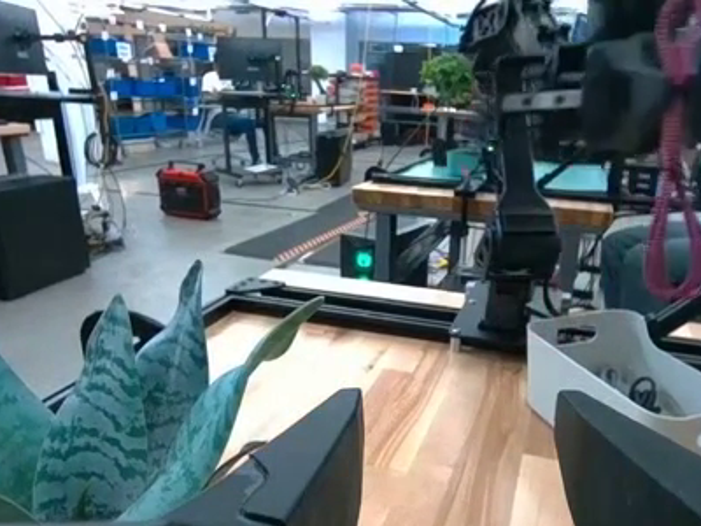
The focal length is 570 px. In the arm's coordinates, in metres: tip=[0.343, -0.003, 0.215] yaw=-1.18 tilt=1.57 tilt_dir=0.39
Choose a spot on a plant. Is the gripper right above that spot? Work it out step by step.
Plant: at (113, 458)
Spot straight below the gripper: below the picture
Offset right in the picture ≈ -0.132 m
Offset up in the picture ≈ 0.098 m
Picture right, in the arm's axes = (cos(yaw), sin(yaw)) = (cos(-1.18), sin(-1.18)) = (0.381, -0.925)
Picture up, in the arm's axes = (-sin(yaw), cos(yaw)) = (0.925, 0.381)
Move = offset right × picture right + offset up × picture up = -0.132 × (0.381, -0.925) + 0.098 × (0.925, 0.381) = (0.040, 0.159) m
Target = tip + move = (0.343, -0.003) + (0.040, 0.159) = (0.383, 0.156) m
Length of the move = √(0.040² + 0.159²) = 0.164 m
Lined up (within 0.02 m)? 0.164 ≥ 0.02, so no
